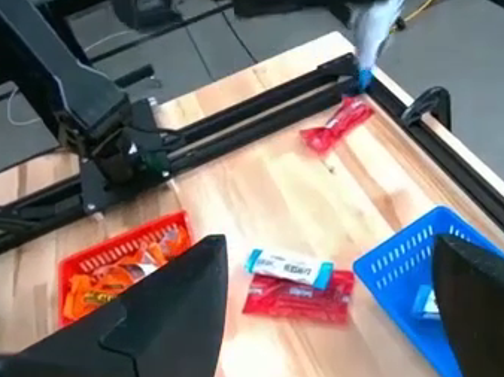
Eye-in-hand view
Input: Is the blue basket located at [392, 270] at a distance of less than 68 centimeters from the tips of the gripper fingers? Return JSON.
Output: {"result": true}
